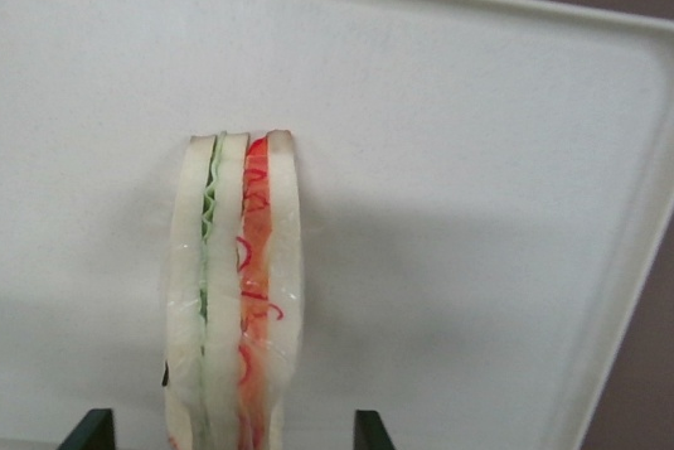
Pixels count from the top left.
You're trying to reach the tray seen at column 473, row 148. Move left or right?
Right, as far as I can tell.
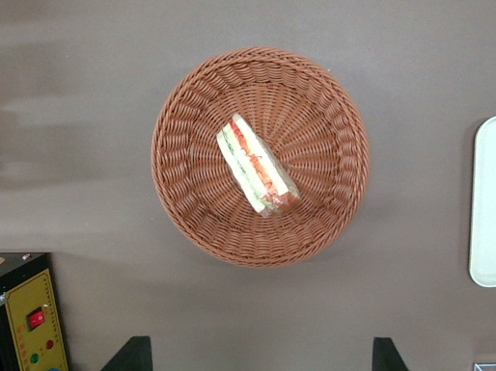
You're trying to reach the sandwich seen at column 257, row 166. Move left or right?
Left, as far as I can tell.
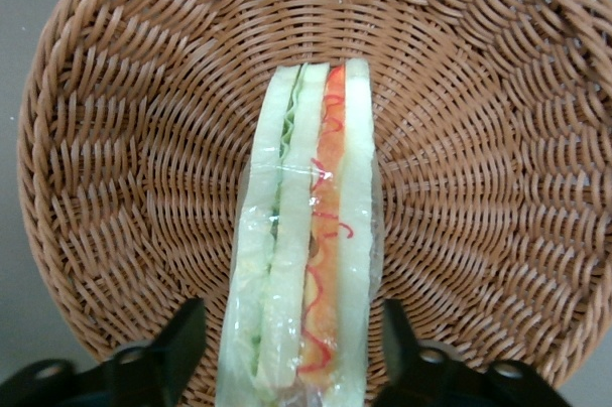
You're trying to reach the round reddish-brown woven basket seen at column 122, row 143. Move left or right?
Left, as far as I can tell.
